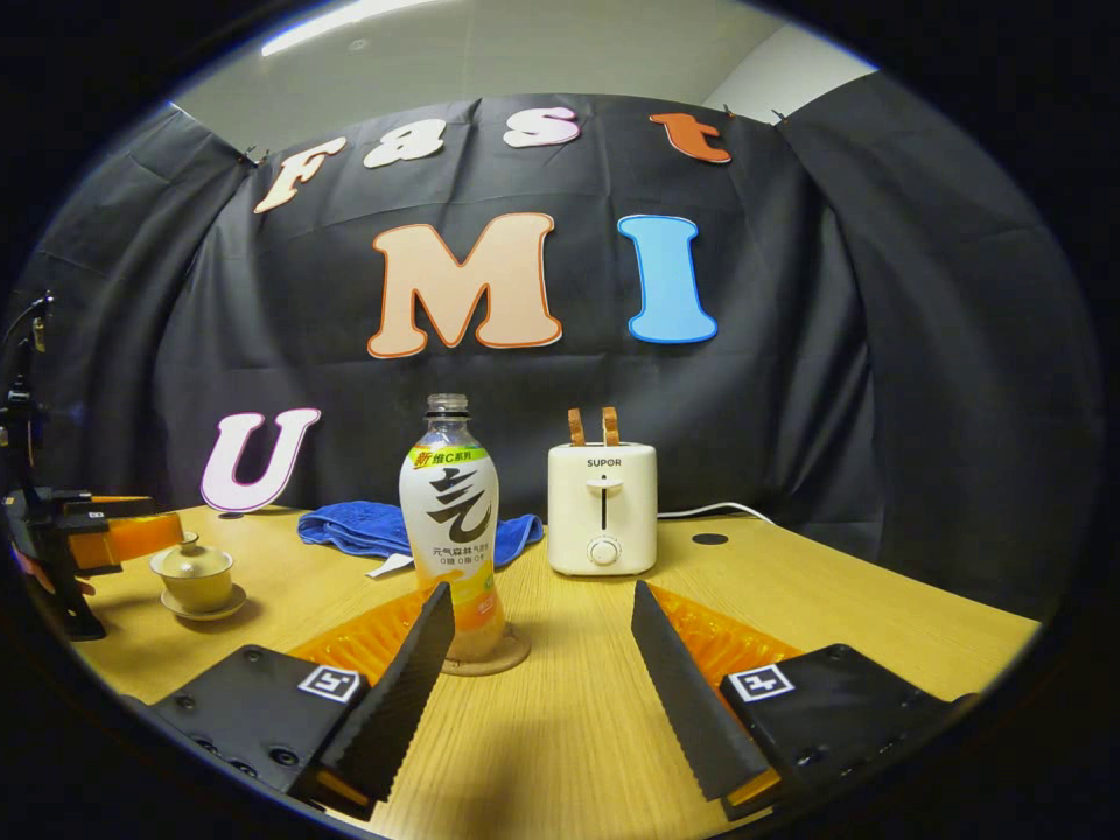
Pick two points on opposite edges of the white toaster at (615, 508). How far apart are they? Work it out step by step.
Actual size ≈ 13.2 cm
Edges: (547, 508), (657, 508)
Size in pixels = 657 - 547 = 110 px
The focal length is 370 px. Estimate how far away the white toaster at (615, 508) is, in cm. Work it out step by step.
Distance from the camera = focal length · actual size / size in pixels = 370 · 13.2 / 110 = 44.4 cm
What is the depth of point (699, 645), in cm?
9.4
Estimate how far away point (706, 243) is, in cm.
65.4
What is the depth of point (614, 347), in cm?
69.0
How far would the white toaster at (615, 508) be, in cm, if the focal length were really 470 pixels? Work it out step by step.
Distance from the camera = focal length · actual size / size in pixels = 470 · 13.2 / 110 = 56.4 cm
